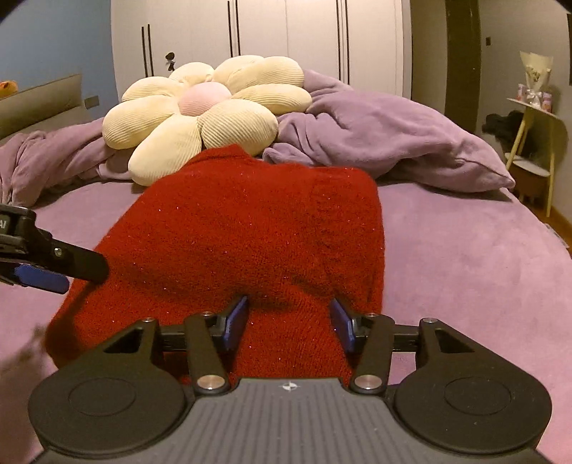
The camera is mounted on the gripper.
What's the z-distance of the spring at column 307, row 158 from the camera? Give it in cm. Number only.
No spring in this image
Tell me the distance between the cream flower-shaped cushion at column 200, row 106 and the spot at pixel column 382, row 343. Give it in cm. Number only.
64.0
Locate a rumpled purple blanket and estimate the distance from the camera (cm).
column 386, row 139, 37.0 centimetres
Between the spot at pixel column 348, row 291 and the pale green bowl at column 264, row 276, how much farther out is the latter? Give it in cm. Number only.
Not in frame
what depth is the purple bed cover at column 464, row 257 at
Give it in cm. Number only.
23.5
